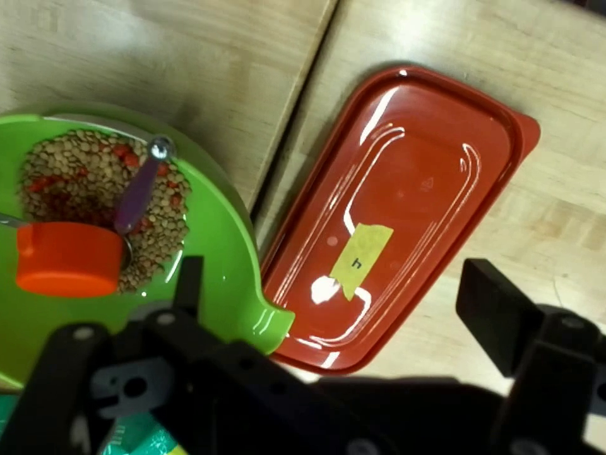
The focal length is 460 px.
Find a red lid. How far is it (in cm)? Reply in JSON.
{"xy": [412, 164], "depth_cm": 29.3}
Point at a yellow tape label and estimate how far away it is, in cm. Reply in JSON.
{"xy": [366, 253], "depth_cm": 32.8}
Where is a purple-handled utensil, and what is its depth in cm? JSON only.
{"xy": [137, 195], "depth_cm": 25.1}
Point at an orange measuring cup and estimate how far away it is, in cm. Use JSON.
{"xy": [69, 259], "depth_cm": 27.7}
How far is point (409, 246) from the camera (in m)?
0.32
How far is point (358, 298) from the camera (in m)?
0.35
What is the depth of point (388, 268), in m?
0.33
